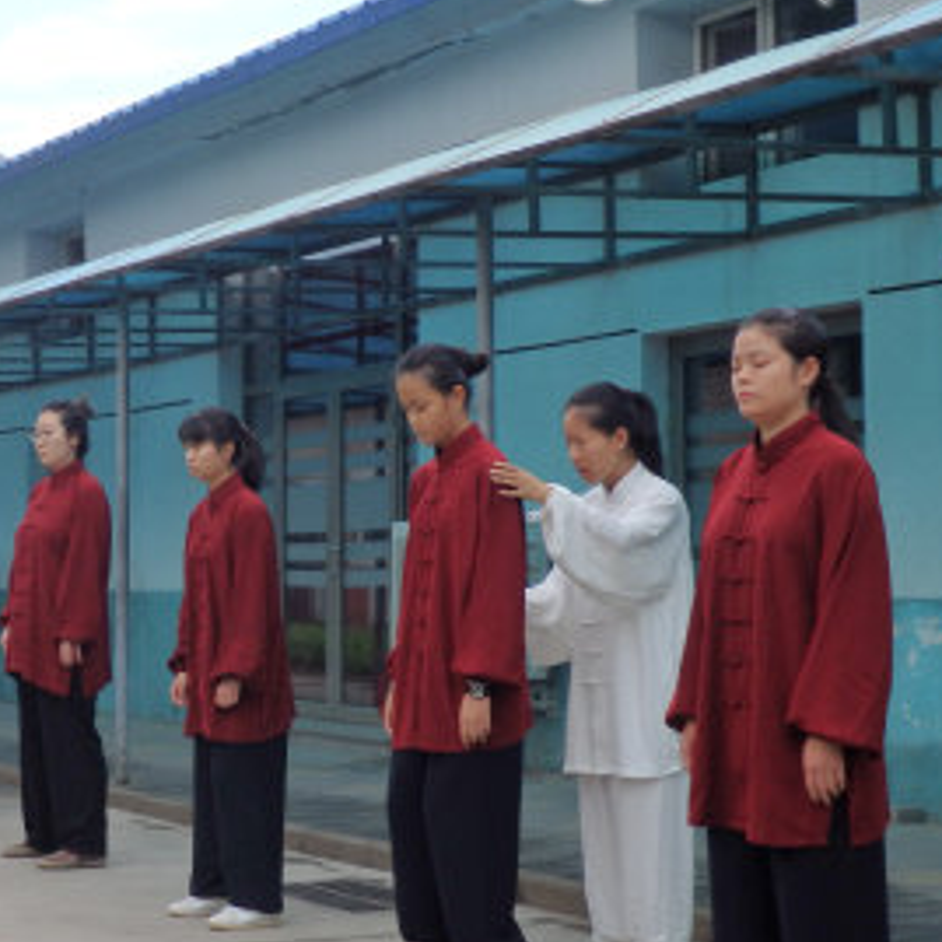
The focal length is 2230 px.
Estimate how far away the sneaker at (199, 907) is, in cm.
712.2
